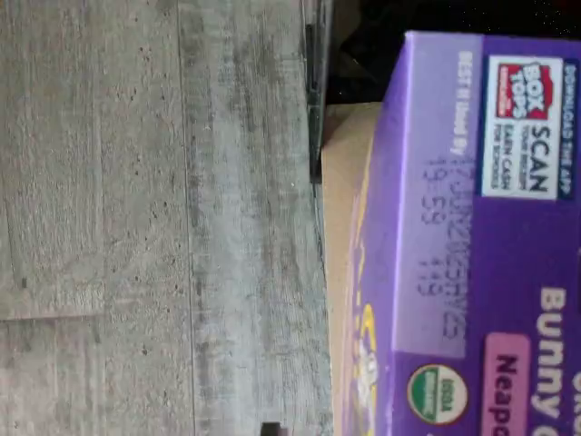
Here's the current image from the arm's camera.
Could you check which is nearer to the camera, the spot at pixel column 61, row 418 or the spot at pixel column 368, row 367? The spot at pixel column 368, row 367 is closer to the camera.
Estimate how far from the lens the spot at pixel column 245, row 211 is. Looks like 371 mm.
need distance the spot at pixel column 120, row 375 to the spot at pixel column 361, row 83 Approximately 241 mm.
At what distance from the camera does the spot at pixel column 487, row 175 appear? Looks like 95 mm.
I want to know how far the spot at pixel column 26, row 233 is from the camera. Approximately 369 mm.
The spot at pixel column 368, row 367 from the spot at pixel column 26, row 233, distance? It comes to 318 mm.
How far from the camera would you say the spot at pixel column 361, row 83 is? Roughly 282 mm from the viewpoint.
